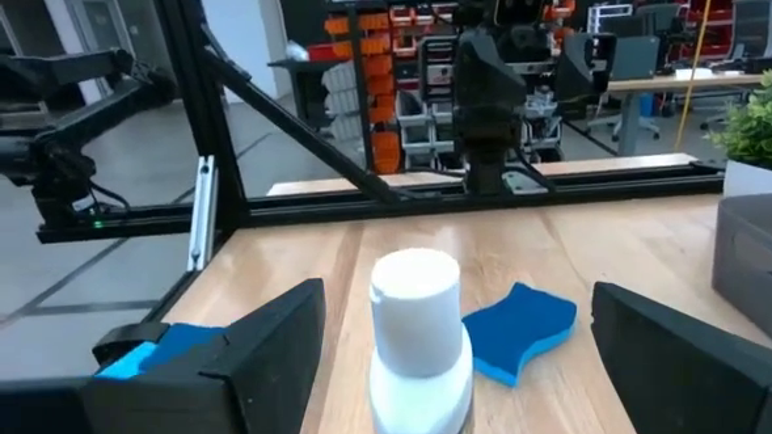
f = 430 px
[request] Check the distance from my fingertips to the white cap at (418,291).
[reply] Approximately 1.2cm
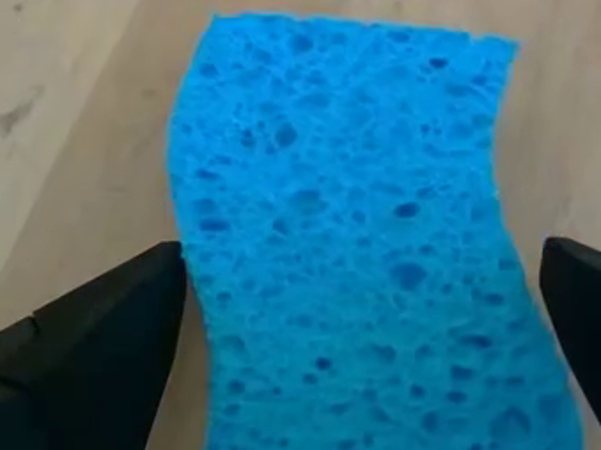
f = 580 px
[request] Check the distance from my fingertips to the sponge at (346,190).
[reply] Approximately 1.5cm
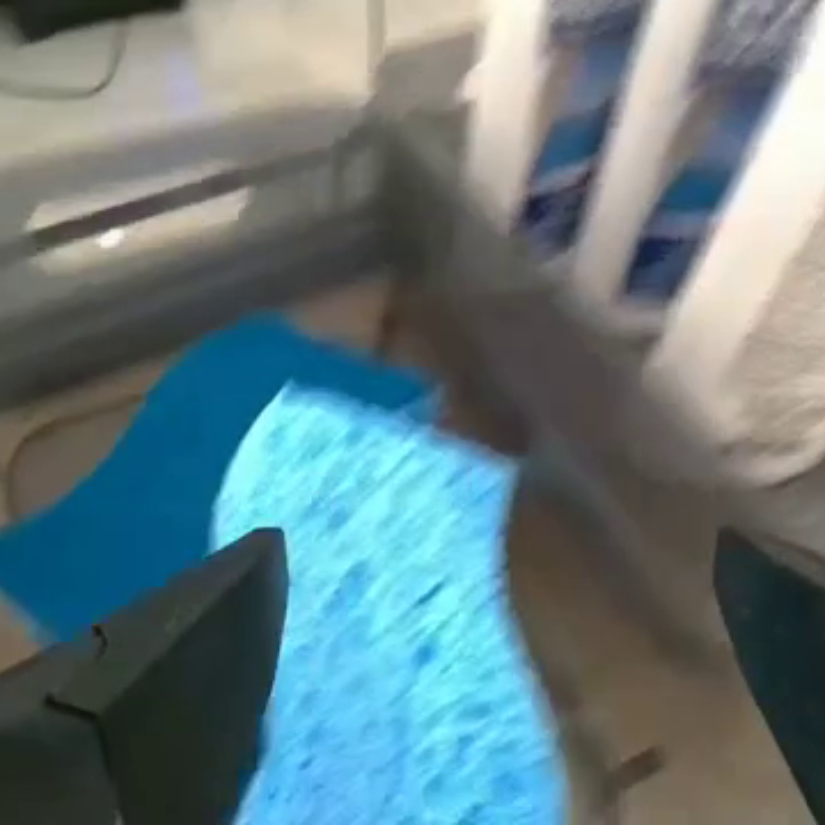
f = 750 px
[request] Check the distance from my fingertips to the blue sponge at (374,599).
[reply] Approximately 5.7cm
